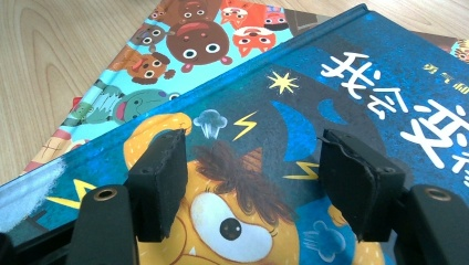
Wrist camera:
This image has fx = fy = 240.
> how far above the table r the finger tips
I'd estimate 3.1 centimetres.
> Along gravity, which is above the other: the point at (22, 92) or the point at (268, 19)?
The point at (268, 19) is higher.
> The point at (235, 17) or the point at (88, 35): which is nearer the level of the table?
It's the point at (88, 35).
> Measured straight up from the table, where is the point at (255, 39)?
Its height is 2.1 centimetres.
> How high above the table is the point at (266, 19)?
It's 2.1 centimetres up.
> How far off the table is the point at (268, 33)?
It's 2.1 centimetres up.
